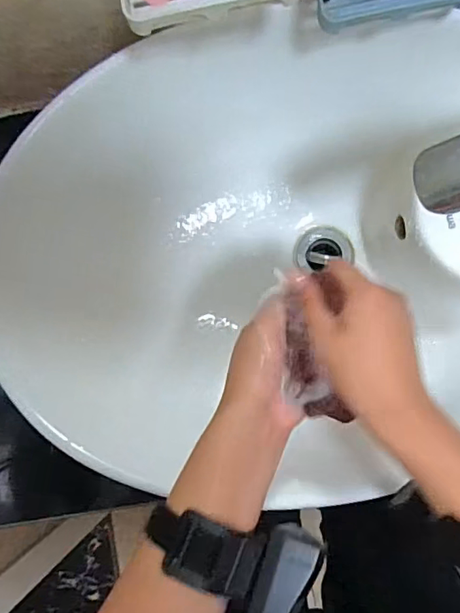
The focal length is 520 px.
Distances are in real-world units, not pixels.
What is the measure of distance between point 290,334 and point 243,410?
0.059 metres

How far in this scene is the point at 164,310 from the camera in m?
0.539

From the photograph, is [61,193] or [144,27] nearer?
[144,27]

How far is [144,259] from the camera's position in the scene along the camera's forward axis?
0.519 m

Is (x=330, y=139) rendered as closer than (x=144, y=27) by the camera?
No

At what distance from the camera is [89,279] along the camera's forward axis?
49.5 centimetres

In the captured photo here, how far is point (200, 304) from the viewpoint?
0.560 m

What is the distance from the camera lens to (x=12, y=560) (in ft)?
2.766

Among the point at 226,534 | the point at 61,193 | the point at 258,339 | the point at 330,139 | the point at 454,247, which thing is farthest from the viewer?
the point at 330,139

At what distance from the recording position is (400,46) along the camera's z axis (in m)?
0.465

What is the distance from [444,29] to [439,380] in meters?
0.313

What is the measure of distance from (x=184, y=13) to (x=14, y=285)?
26.7cm

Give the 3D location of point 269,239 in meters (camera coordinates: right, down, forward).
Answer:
(0.044, -0.074, 0.564)

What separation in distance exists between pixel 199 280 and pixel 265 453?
0.261 m

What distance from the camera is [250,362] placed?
0.347m

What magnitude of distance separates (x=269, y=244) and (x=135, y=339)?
17.6 centimetres

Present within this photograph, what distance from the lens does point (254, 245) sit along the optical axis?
0.564 m

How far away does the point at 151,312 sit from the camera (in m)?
0.530

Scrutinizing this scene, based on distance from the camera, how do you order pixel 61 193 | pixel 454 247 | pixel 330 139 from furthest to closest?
pixel 330 139 > pixel 61 193 > pixel 454 247

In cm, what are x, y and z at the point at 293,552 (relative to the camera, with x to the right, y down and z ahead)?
(3.7, 14.2, 30.6)

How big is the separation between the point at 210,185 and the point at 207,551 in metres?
0.350

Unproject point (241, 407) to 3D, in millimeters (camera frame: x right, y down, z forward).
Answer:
(8, 65, 337)
